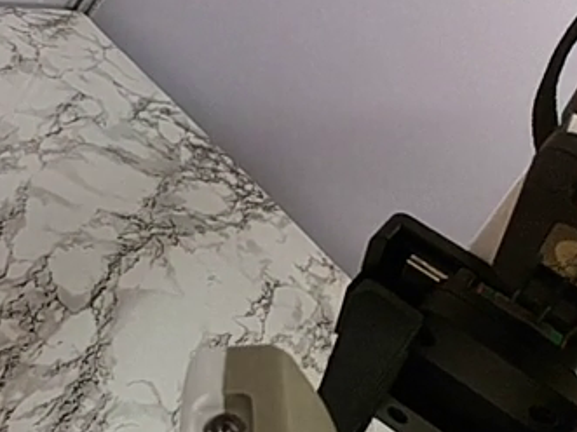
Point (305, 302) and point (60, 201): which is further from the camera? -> point (305, 302)
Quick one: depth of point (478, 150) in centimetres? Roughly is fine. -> 74
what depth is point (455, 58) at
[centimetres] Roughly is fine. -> 73
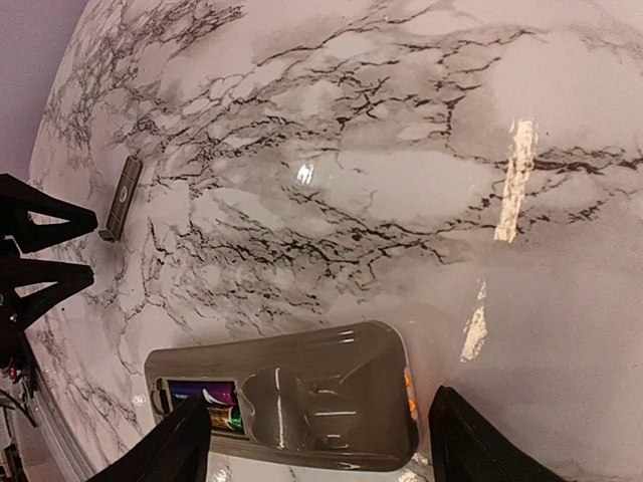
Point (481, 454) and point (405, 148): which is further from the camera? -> point (405, 148)
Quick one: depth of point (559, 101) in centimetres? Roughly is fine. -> 8
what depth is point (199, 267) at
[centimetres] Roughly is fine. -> 16
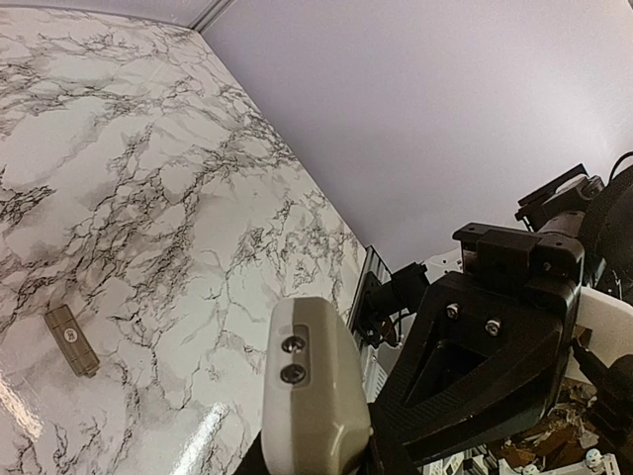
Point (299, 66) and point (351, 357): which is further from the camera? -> point (299, 66)
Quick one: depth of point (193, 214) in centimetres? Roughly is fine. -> 39
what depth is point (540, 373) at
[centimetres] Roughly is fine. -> 11
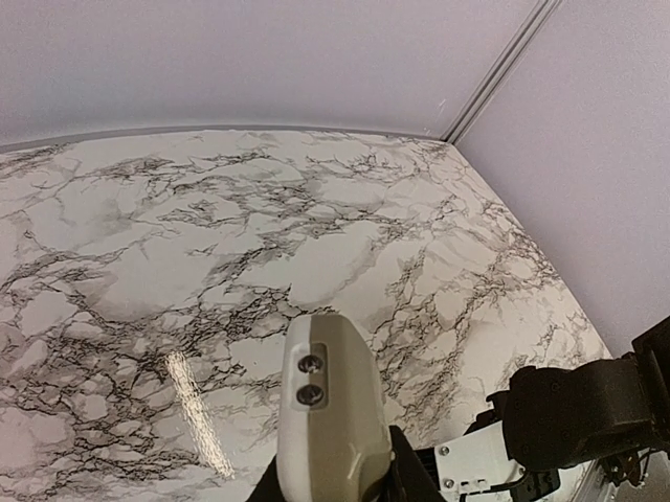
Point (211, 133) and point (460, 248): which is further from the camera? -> point (460, 248)
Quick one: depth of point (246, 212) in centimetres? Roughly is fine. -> 41
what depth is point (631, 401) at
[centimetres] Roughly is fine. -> 13
